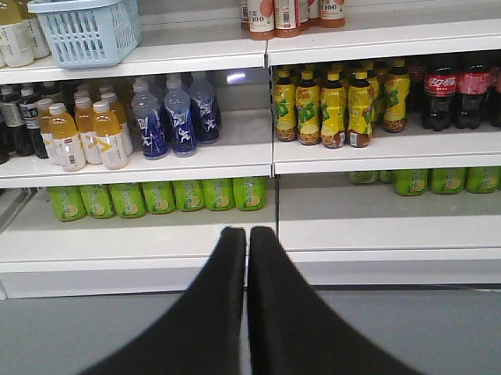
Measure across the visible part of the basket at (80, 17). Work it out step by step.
Real span ≈ 24.5 cm
Endpoints: (38, 20), (137, 15)
Span in the image = √((137 - 38)² + (20 - 15)²) = 99 px
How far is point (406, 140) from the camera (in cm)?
118.3
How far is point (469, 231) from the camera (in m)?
1.226
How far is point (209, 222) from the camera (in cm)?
122.4
